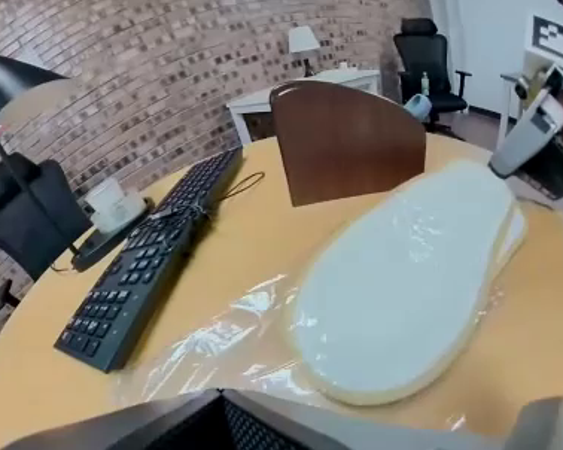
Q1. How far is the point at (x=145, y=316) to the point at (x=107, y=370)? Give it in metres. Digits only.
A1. 0.060

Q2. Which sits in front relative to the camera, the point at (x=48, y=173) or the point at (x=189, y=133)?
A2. point at (x=48, y=173)

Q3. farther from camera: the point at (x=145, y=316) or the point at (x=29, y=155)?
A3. point at (x=29, y=155)

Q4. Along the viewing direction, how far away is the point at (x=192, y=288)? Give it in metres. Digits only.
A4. 0.205

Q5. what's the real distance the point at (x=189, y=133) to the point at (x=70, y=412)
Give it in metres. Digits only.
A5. 1.584

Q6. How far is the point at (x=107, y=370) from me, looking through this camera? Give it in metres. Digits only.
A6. 0.113

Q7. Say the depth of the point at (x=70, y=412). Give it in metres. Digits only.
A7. 0.098

